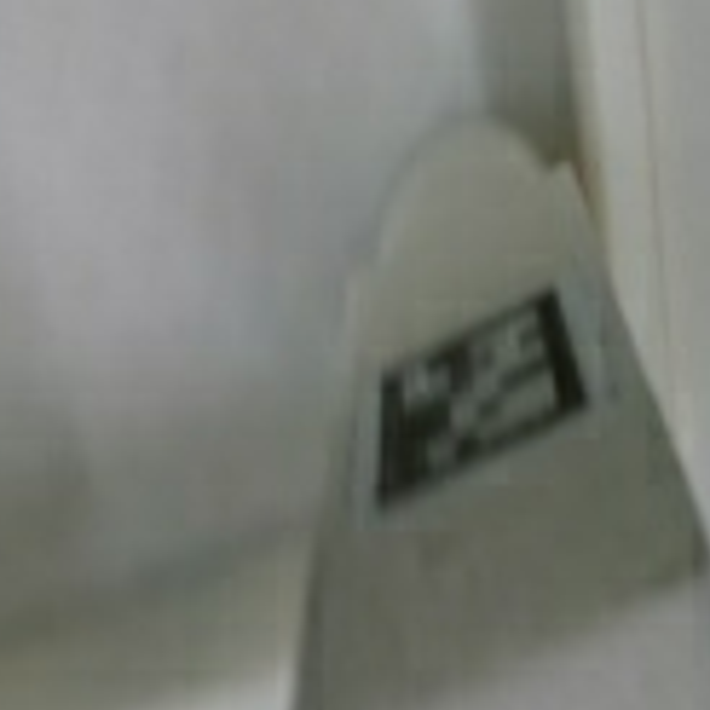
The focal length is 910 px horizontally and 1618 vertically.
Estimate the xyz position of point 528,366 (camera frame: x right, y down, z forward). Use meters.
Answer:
(0.018, 0.001, 0.094)

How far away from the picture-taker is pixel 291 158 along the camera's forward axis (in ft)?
0.47

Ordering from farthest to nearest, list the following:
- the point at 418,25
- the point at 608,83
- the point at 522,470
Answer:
the point at 418,25 > the point at 608,83 > the point at 522,470

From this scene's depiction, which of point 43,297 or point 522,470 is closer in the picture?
point 522,470

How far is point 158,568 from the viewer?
0.519 ft

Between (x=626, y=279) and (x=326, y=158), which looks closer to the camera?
(x=626, y=279)

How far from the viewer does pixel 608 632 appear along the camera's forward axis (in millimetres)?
65

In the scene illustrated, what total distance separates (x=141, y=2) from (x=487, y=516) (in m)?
0.08

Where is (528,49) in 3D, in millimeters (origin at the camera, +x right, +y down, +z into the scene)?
(27, -27, 138)

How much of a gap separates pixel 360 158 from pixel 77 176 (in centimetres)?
4.3

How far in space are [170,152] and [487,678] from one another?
9.2 cm

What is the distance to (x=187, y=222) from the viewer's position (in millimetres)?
146

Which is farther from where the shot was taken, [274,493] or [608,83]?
[274,493]

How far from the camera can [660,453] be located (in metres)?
0.07

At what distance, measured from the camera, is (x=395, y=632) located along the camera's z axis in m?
0.07

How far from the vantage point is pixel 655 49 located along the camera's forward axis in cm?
11.3

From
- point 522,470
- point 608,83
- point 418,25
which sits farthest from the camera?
point 418,25

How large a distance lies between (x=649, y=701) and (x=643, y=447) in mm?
15

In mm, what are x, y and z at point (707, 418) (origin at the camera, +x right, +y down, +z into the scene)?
(49, 5, 123)

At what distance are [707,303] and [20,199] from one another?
10.2 cm

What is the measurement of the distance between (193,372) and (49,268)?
0.076ft

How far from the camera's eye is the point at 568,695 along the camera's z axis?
6.6 cm

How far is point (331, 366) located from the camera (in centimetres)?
15.0
